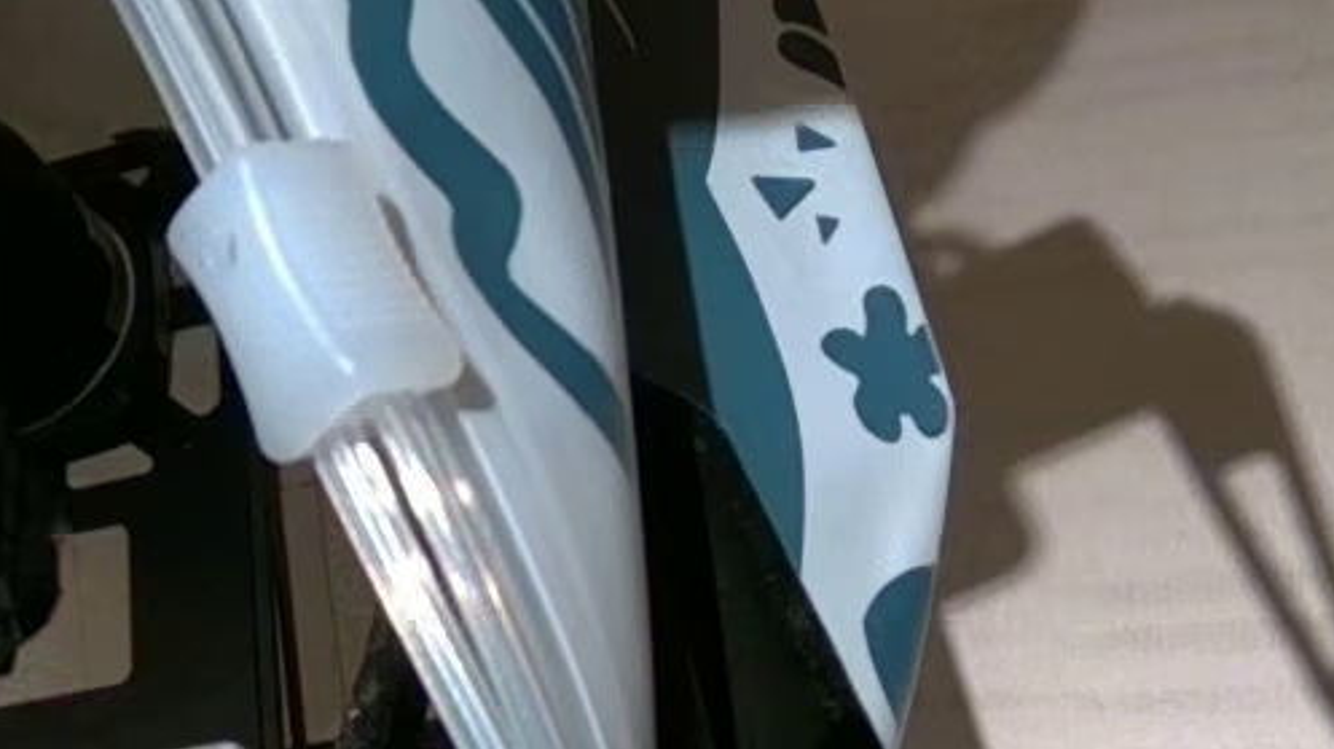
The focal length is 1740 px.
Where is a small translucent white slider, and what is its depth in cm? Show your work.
Location: (310, 293)
Edges: (239, 149), (371, 413)
Span in the image = √((371 − 239)² + (413 − 149)²) = 295 px
Real span ≈ 1.2 cm
Depth = focal length × real span / span in the image = 1740 × 1.2 / 295 = 7.1 cm
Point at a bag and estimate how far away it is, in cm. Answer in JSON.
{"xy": [471, 122], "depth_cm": 7.7}
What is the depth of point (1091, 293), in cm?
33.3
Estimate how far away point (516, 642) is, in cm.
7.0
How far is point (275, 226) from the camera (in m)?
0.07
